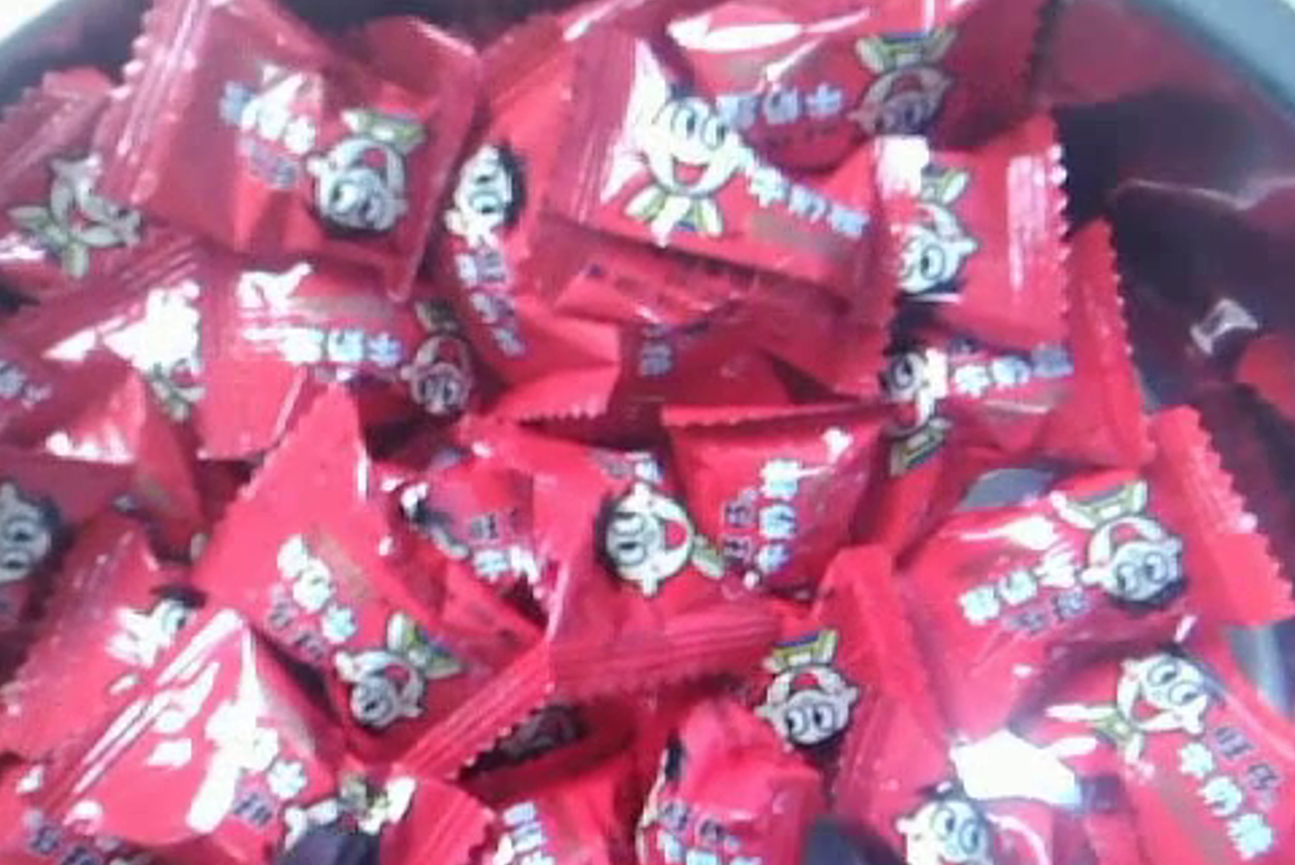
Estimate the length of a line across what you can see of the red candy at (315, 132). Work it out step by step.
Actual size: about 3.7 cm
Opposite edges: (127, 78), (448, 170)
Size in pixels = sqrt((448 - 127)^2 + (170 - 78)^2) = 334 px
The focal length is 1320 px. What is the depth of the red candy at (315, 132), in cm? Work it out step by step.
Depth = focal length * actual size / size in pixels = 1320 * 3.7 / 334 = 14.6 cm
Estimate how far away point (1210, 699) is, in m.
0.161
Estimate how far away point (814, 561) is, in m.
0.164
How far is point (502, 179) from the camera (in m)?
0.155
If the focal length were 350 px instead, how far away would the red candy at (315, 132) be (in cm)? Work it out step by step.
Depth = focal length * actual size / size in pixels = 350 * 3.7 / 334 = 3.9 cm
